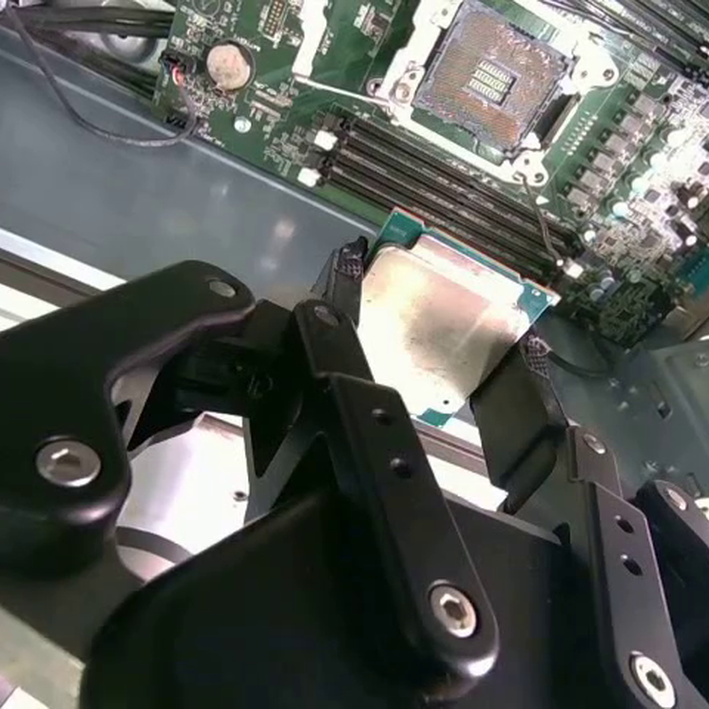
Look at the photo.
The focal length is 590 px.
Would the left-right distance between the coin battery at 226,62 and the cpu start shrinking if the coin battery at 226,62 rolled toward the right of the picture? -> Yes.
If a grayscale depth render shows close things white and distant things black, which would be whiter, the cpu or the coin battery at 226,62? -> The cpu.
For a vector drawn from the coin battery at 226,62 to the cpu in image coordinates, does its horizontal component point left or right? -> Right.
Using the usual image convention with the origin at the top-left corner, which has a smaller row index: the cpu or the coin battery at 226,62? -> The coin battery.
